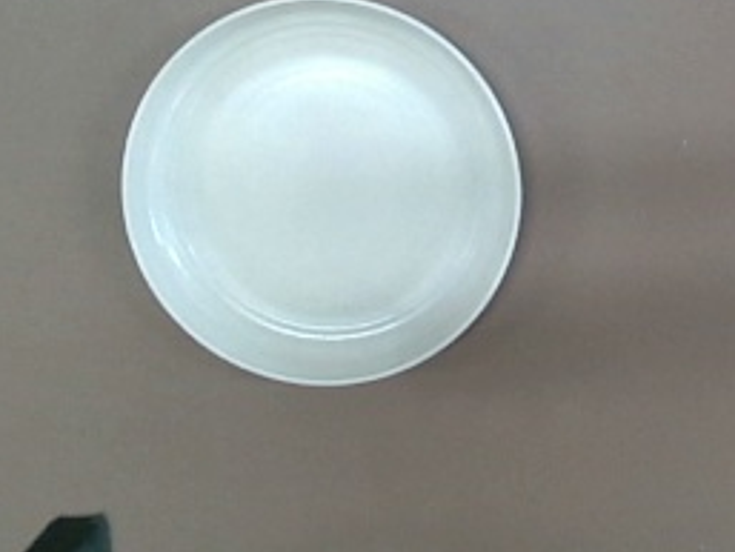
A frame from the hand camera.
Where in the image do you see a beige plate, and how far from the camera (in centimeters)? (324,190), 58 cm
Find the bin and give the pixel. no bin visible
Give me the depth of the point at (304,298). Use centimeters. 59 cm
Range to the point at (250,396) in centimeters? 62 cm
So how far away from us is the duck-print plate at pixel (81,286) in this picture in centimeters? not in frame
